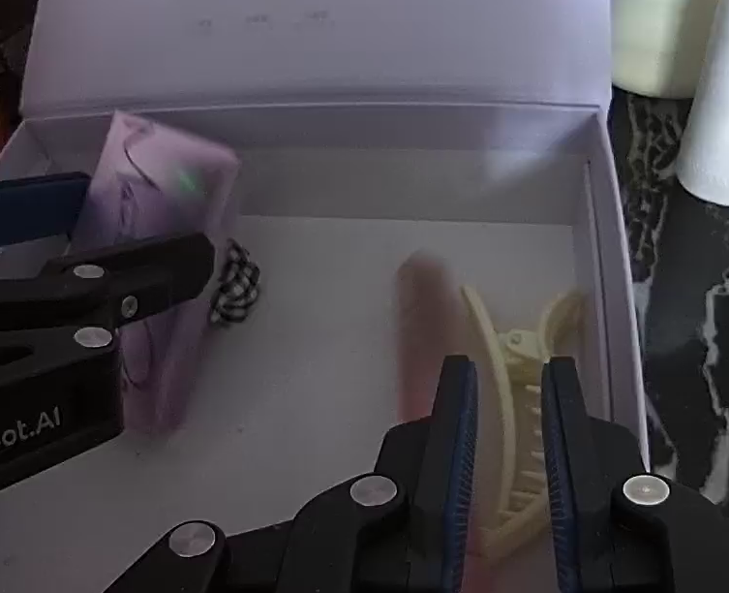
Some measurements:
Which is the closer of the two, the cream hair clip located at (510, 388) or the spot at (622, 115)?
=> cream hair clip located at (510, 388)
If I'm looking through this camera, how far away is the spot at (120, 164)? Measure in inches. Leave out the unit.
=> 6.5
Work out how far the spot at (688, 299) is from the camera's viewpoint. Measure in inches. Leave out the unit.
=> 7.1
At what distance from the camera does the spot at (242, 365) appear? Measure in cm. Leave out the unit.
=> 19.6
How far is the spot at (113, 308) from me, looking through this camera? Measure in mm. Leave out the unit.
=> 123
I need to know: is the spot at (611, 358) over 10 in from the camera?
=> no
